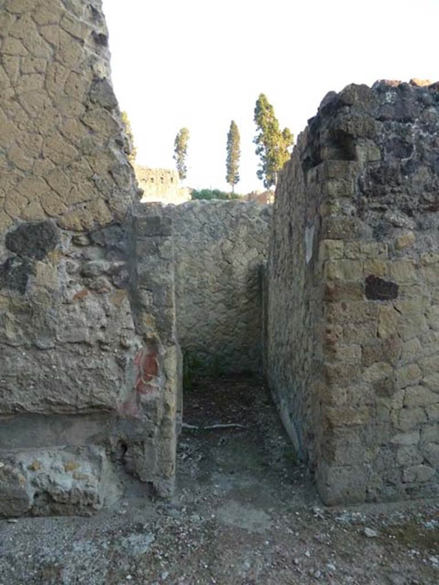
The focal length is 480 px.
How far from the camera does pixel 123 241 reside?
2.63 m

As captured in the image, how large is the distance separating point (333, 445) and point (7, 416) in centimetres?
176

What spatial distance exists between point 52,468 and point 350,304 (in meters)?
1.81

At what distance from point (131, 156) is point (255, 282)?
10.3 ft

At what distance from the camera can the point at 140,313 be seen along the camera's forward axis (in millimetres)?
2641

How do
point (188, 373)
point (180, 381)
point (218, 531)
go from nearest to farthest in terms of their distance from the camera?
point (218, 531) < point (180, 381) < point (188, 373)

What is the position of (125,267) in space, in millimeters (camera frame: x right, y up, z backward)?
(-508, 138, -2625)

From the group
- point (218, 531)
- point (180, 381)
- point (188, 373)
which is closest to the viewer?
point (218, 531)

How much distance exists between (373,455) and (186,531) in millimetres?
1103

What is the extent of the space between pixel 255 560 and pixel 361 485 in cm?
80

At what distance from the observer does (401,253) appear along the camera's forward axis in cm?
271

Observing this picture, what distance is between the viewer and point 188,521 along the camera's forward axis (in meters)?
2.54

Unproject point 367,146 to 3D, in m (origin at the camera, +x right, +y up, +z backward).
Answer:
(0.81, 0.80, -2.65)

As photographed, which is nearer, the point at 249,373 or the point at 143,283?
the point at 143,283

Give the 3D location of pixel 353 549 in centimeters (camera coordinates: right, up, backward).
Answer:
(65, -124, -233)

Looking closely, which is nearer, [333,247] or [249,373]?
[333,247]

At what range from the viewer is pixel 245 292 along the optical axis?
5809 mm

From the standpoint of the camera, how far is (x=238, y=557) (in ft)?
7.45

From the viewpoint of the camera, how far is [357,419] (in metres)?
2.70

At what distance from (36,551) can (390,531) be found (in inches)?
68.9

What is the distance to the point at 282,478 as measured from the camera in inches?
121

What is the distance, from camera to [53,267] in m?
2.56

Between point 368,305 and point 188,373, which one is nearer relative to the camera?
point 368,305
